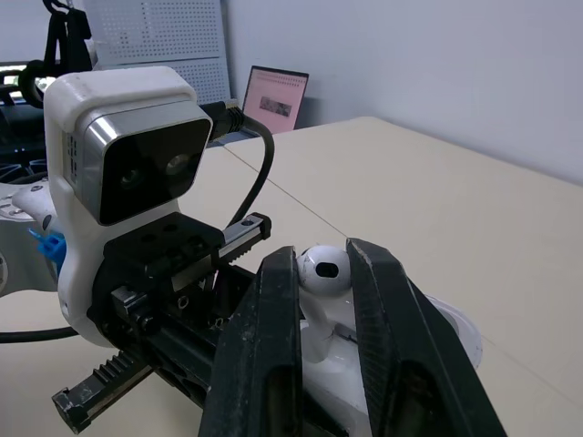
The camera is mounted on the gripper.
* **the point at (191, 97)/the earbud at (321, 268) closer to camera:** The earbud at (321, 268)
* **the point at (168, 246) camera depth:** 136mm
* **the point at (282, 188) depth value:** 542mm
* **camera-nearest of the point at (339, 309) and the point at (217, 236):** The point at (339, 309)
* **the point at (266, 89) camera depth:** 1148mm
